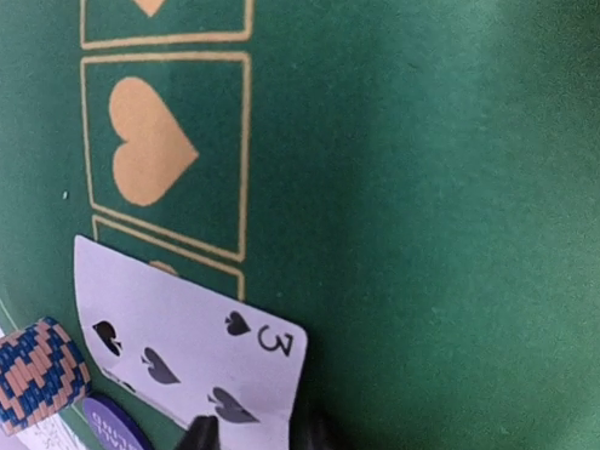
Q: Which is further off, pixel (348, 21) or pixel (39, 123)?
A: Pixel (39, 123)
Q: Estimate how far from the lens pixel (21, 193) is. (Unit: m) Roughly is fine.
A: 0.13 m
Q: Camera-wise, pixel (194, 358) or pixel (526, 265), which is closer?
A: Pixel (526, 265)
